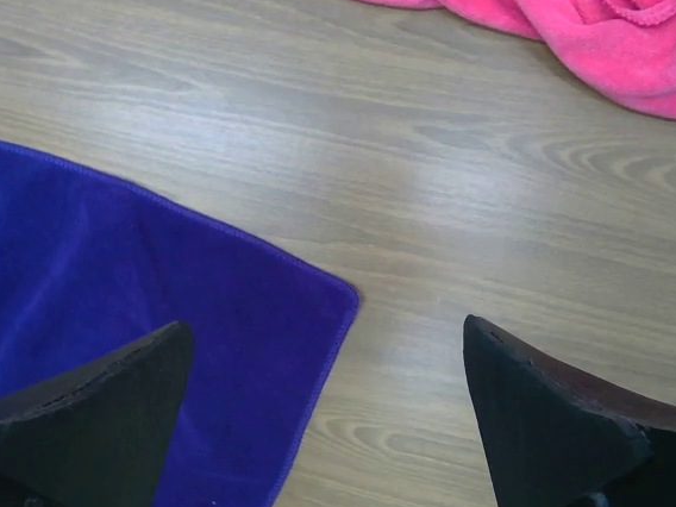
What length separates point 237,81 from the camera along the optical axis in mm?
310

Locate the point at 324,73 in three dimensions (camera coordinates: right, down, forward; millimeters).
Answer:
(-9, -114, 302)

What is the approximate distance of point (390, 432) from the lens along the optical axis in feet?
1.065

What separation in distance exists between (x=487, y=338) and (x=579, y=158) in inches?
8.34

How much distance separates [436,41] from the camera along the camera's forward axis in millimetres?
291

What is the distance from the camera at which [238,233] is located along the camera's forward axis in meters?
0.319

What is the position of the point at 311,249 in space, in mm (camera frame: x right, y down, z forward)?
(-18, -3, 316)

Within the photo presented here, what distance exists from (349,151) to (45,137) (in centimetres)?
21.4

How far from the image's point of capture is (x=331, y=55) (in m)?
0.300

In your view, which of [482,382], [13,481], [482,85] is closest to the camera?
[13,481]

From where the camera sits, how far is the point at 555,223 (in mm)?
294

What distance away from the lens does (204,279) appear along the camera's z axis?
12.84 inches

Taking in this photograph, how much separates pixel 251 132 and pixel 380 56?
95 mm

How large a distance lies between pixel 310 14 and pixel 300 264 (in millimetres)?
158

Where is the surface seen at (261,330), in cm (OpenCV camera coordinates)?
(-5.3, 5.3, 32.6)

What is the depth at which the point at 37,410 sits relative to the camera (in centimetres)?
7.8

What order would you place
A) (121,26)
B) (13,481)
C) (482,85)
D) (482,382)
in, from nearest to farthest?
(13,481) < (482,382) < (482,85) < (121,26)

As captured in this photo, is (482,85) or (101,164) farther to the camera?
(101,164)

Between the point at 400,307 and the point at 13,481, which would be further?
the point at 400,307

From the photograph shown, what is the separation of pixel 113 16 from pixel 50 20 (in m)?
0.045

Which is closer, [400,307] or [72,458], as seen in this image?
[72,458]

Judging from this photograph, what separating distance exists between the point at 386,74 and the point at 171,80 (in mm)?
141

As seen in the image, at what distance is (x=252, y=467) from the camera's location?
34.0 cm
